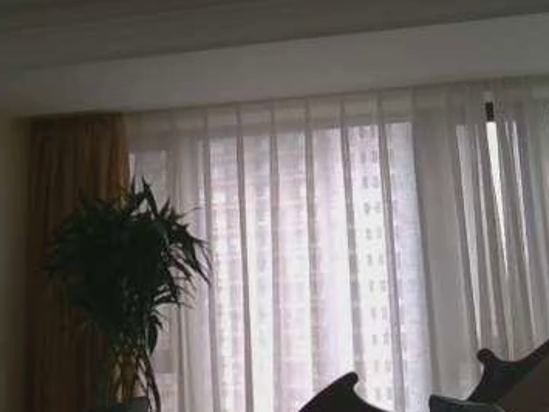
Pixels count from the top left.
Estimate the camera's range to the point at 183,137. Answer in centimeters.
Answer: 336 centimeters.
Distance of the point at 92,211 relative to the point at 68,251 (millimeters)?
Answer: 191 millimeters.
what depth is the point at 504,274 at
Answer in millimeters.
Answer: 3033 millimeters.
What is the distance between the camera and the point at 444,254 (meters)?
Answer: 3.08 meters.
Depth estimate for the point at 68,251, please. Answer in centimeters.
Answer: 240 centimeters.
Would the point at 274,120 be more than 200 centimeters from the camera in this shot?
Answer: Yes.
